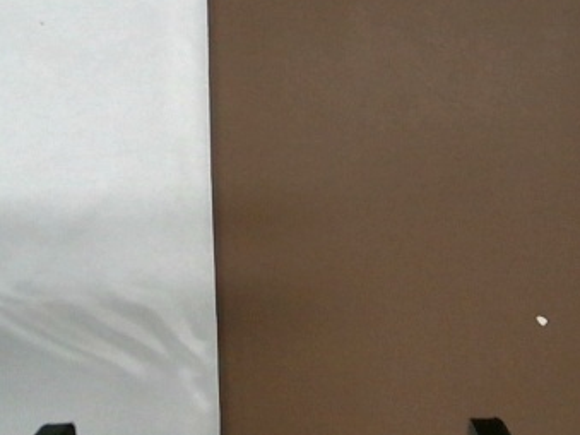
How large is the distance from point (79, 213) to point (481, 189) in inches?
14.47

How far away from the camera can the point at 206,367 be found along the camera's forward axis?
2.047 ft

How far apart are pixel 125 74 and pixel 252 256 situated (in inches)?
7.84

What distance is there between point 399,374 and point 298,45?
0.317 m

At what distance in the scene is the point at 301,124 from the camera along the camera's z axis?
23.49 inches

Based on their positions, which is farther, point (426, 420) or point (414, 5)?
point (426, 420)

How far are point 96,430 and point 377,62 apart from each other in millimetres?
429

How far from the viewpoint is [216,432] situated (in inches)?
24.86

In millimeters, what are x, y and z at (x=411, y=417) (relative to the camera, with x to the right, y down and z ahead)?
(115, 188, 628)

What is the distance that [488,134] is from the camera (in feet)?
1.943

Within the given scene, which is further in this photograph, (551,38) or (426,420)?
(426,420)

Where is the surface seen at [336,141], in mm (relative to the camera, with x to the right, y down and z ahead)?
(42, -69, 597)

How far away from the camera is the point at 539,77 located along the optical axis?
0.584 metres

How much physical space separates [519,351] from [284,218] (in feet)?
0.830

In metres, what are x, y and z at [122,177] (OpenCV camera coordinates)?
(-0.152, -0.037, 0.606)

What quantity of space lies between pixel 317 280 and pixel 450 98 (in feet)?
0.673

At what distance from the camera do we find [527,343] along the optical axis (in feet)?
2.019

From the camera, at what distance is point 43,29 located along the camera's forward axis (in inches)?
23.27

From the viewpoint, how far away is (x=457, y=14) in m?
0.579

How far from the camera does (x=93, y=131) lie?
23.70 inches
